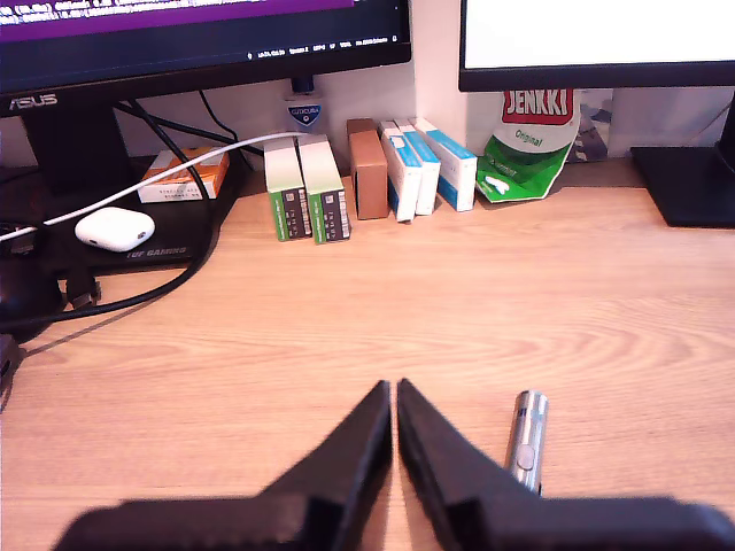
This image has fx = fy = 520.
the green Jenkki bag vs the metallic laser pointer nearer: the metallic laser pointer
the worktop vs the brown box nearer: the worktop
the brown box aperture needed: 3.4 cm
